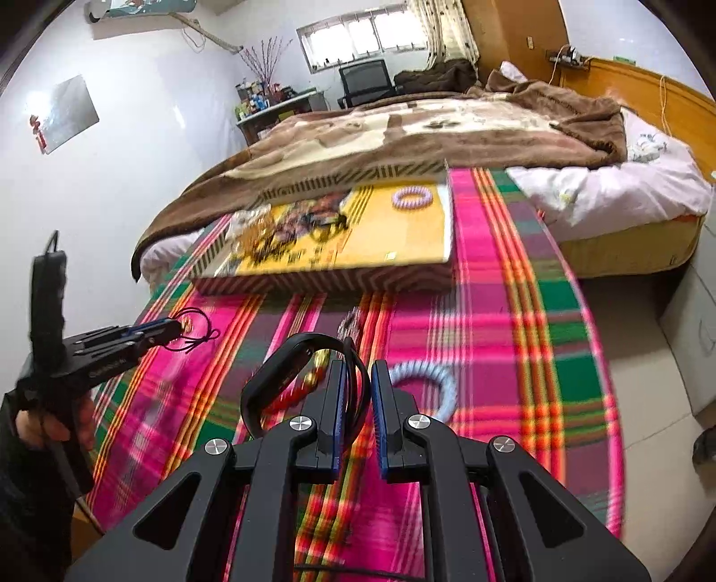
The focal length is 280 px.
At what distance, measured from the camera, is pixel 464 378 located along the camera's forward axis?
0.565 feet

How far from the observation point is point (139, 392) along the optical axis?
24.2 cm

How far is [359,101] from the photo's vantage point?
2.02 metres

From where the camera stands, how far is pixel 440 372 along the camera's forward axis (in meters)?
0.17

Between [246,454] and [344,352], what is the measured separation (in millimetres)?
67

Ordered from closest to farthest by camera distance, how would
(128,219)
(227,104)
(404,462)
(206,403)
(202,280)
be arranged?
(404,462)
(206,403)
(202,280)
(128,219)
(227,104)

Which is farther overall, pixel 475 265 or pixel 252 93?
pixel 252 93

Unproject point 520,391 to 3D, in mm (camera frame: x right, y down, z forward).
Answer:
(109, 60, 151)

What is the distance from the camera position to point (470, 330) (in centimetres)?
19.7

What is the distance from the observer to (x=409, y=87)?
5.545ft

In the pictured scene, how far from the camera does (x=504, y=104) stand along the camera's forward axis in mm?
959

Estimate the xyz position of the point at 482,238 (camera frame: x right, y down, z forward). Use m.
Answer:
(0.133, -0.065, 0.264)

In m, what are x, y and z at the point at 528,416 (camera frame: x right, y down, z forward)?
(0.110, 0.073, 0.139)

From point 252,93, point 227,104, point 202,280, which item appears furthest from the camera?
point 252,93

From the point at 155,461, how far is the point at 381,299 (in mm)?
271

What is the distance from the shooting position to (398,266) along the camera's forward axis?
219 millimetres

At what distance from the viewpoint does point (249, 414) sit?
0.367 ft

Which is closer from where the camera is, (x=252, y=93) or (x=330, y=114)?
(x=330, y=114)

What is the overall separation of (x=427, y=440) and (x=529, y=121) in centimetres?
116.2

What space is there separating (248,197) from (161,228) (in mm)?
286

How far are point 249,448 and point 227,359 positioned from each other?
201 millimetres

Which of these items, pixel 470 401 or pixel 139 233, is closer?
pixel 470 401

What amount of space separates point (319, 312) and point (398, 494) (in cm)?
17.1
